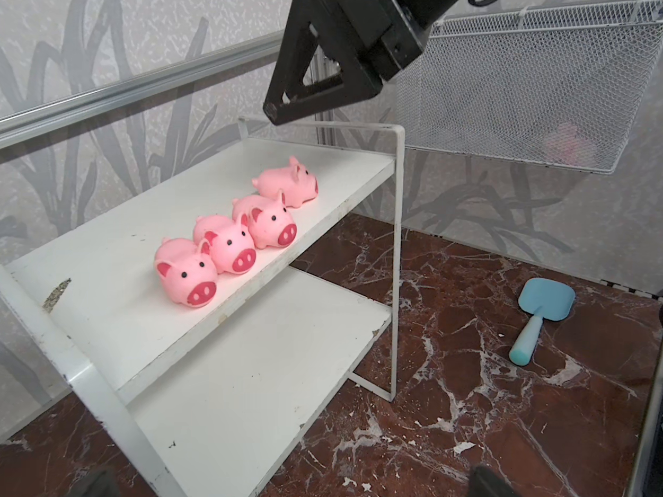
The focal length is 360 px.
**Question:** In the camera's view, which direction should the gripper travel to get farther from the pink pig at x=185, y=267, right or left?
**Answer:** right

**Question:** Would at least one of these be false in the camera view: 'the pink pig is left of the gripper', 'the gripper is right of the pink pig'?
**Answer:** no

